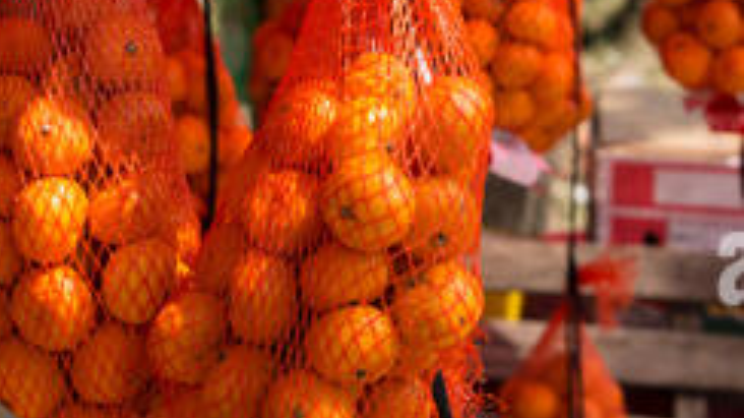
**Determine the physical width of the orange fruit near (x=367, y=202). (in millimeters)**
45 millimeters

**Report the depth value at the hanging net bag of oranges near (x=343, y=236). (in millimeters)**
1051 millimeters

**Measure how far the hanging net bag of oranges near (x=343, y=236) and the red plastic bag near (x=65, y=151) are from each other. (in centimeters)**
15.2 centimeters

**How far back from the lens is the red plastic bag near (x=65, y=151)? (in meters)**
1.102 meters

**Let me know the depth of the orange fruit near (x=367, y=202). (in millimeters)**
1045 millimeters

